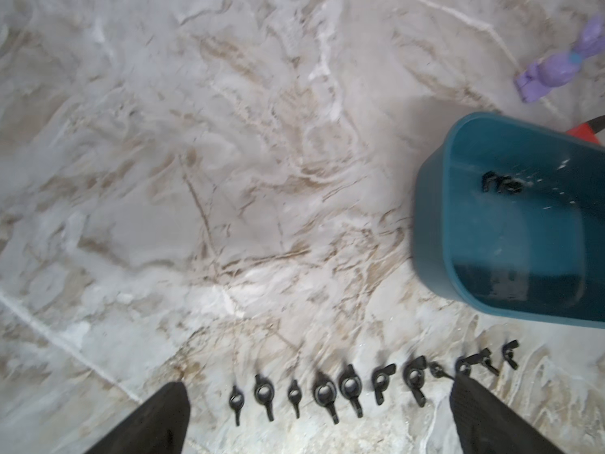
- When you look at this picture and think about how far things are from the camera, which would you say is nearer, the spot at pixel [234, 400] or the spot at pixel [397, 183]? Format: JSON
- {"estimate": "spot at pixel [234, 400]"}
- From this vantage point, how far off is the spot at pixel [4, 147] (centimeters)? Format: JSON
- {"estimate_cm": 22.7}
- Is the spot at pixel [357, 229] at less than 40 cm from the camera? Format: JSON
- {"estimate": true}
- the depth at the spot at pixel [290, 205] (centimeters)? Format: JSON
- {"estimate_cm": 25.6}
